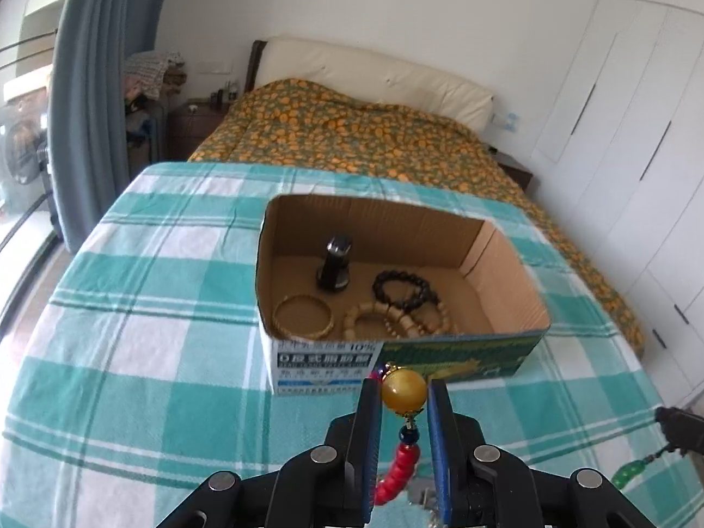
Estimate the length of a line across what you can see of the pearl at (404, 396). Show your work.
Physical size ≈ 1.7 cm
Edges: (404, 368), (404, 413)
Size in pixels = 413 - 368 = 45 px
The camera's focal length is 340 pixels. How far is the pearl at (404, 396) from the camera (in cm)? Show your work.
Distance from the camera = focal length * physical size / size in pixels = 340 * 1.7 / 45 = 12.8 cm
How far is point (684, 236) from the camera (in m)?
1.404
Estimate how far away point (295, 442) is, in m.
0.255
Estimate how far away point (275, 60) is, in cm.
161.1
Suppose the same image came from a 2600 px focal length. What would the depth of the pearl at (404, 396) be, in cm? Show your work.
Distance from the camera = focal length * physical size / size in pixels = 2600 * 1.7 / 45 = 98.2 cm
